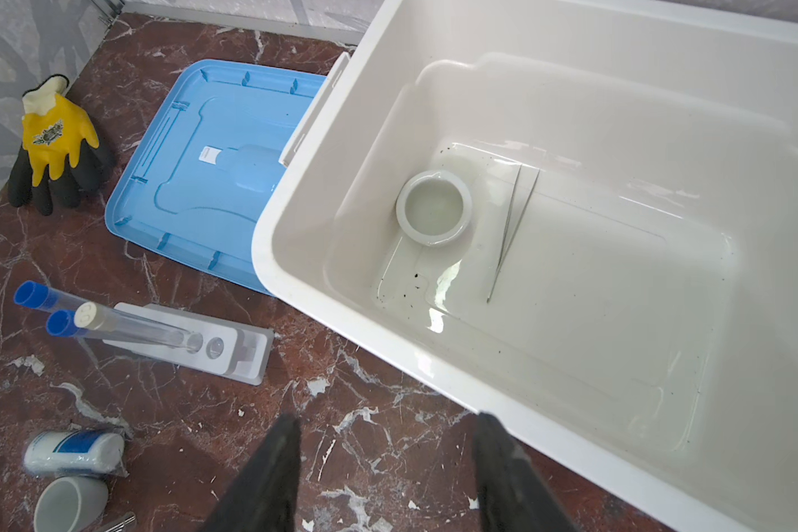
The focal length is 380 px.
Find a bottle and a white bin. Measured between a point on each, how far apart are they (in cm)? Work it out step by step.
Bottle: pixel (59, 453), depth ~ 35.0 cm
White bin: pixel (698, 343), depth ~ 30.2 cm
Offset in the image plane ~ 55.9 cm
Depth offset = 35.0 - 30.2 = 4.8 cm
Distance = sqrt(offset in the image plane**2 + depth offset**2) = sqrt(55.9**2 + 4.8**2) = 56.1 cm
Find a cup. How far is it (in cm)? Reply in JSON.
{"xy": [70, 505], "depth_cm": 33.5}
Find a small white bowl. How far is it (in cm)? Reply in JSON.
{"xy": [435, 194], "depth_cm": 37.6}
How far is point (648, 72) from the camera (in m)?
0.249
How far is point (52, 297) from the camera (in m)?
0.265
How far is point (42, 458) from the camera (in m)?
0.353
